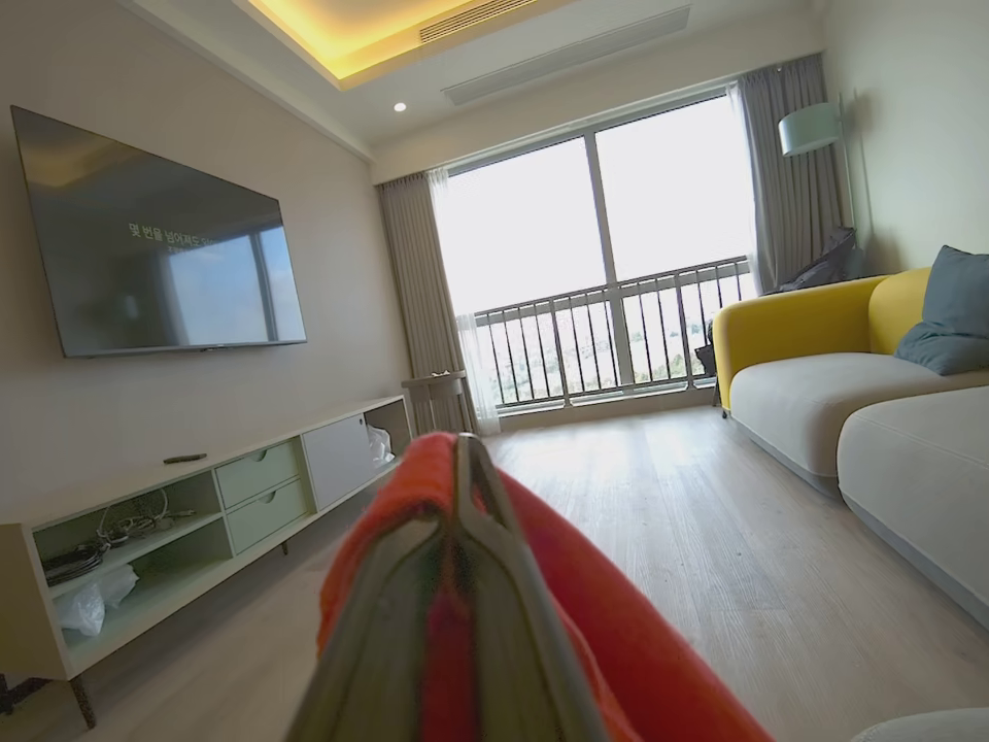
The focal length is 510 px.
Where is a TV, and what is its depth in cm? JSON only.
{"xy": [161, 238], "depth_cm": 187.4}
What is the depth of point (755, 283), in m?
3.188
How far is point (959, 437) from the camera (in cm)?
94.6
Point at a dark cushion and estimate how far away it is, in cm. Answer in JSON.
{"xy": [966, 338], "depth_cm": 136.2}
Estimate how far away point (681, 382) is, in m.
3.521
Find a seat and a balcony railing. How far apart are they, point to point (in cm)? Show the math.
Seat: pixel (797, 395), depth ~ 164.2 cm
Balcony railing: pixel (595, 341), depth ~ 368.3 cm
Gap in the image plane ~ 29.3 cm
Depth gap = 368.3 - 164.2 = 204.1 cm
Distance = sqrt(gap in the image plane**2 + depth gap**2) = sqrt(29.3**2 + 204.1**2) = 206.2 cm
